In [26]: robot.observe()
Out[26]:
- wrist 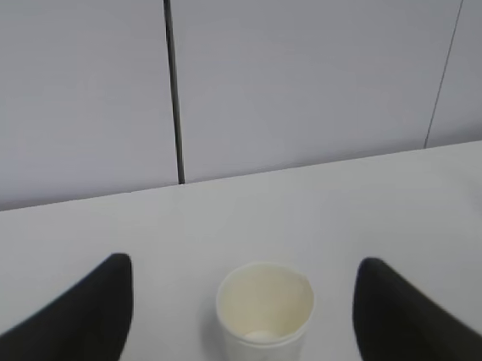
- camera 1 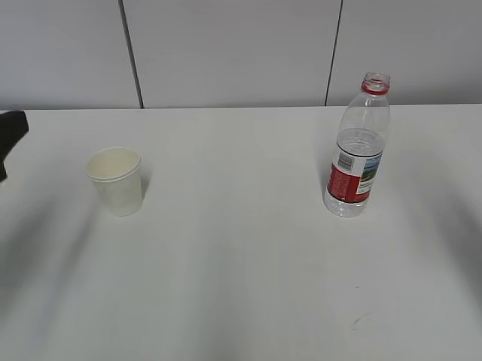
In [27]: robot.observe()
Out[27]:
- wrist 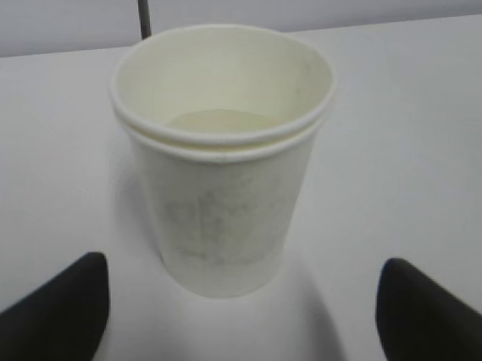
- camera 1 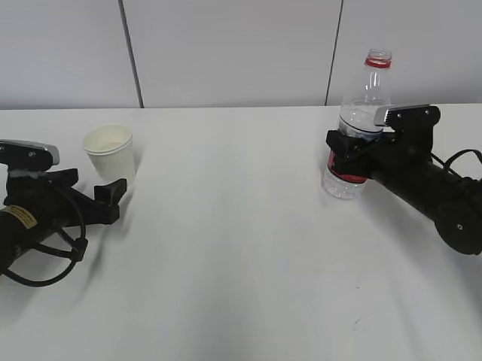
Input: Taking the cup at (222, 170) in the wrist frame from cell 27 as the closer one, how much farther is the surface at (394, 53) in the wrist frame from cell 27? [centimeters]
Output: 23.8cm
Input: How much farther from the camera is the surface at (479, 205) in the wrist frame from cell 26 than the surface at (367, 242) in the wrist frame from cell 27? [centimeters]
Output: 34.4cm
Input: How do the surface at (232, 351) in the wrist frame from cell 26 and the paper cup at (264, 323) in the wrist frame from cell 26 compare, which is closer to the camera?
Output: the surface at (232, 351) in the wrist frame from cell 26
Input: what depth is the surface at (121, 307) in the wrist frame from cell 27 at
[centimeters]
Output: 15.7cm
